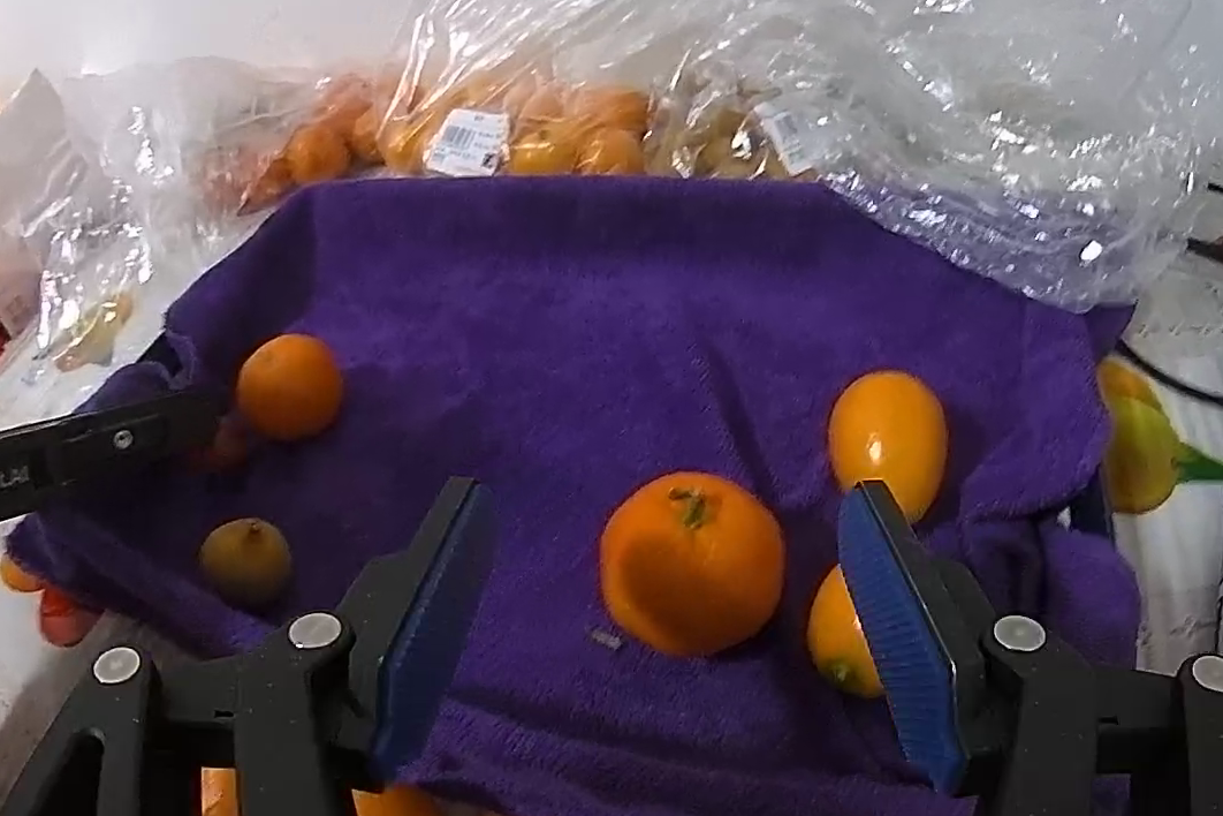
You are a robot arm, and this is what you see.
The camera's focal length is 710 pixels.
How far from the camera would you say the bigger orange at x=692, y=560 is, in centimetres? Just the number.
14.4
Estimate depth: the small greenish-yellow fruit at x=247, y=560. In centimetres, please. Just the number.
16.6
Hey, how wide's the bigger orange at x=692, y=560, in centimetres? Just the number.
4.2
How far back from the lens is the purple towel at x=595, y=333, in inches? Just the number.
10.2
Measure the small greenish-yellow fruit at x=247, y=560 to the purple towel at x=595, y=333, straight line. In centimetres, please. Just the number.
14.5
